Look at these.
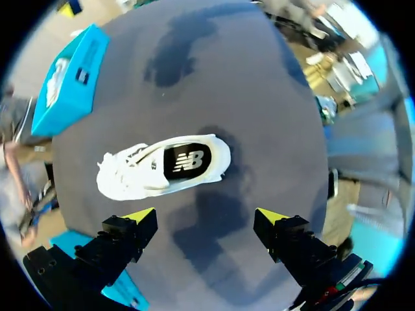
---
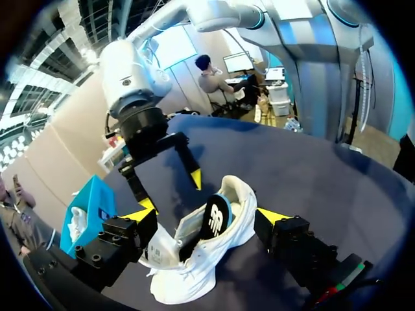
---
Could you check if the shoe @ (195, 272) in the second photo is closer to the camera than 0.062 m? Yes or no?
no

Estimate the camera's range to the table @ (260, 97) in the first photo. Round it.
0.27 m

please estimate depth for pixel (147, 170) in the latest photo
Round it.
0.58 m

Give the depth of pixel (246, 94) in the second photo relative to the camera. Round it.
1.97 m

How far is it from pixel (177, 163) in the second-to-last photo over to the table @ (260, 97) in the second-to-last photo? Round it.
0.23 m

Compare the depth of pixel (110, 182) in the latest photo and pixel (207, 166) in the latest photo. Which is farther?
pixel (110, 182) in the latest photo

